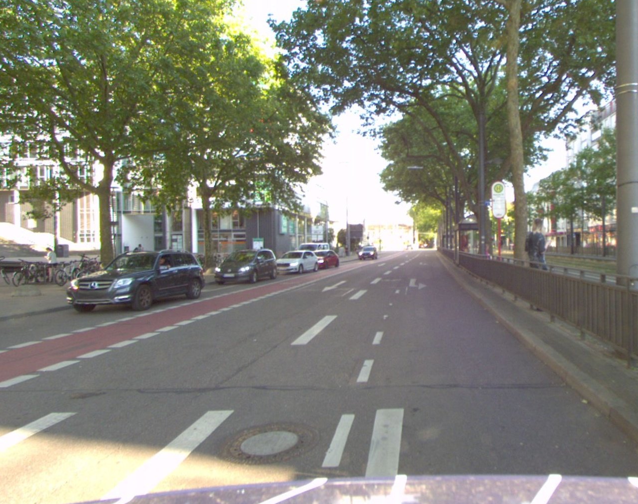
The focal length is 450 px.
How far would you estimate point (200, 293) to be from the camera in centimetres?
1610

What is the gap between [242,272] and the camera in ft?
71.5

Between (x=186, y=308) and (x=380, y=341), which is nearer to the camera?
(x=380, y=341)

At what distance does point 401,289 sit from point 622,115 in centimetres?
1242

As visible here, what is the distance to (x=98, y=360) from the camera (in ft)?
25.9

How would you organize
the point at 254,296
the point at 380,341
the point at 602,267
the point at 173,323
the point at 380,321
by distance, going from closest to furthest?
1. the point at 380,341
2. the point at 380,321
3. the point at 173,323
4. the point at 254,296
5. the point at 602,267

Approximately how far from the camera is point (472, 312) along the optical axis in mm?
10328

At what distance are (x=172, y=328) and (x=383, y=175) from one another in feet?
119

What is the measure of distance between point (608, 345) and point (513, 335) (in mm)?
2250

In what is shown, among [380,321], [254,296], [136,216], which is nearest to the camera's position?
[380,321]

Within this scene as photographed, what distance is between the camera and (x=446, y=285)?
56.5 ft

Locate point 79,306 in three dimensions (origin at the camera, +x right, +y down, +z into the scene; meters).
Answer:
(-5.84, 1.38, 12.79)

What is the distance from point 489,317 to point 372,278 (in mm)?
13647

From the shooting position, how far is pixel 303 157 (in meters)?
32.3

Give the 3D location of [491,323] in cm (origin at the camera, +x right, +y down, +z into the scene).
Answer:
(351, 145, 870)

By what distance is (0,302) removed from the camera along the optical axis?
1609cm

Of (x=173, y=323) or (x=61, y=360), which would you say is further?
(x=173, y=323)

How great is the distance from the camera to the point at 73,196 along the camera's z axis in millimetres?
29407

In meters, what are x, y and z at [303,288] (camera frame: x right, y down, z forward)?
(-0.48, 1.52, 19.42)

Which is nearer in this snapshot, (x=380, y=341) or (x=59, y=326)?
(x=380, y=341)

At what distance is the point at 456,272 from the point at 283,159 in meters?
13.9

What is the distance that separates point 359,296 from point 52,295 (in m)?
11.2

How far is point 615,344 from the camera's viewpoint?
4.65 meters
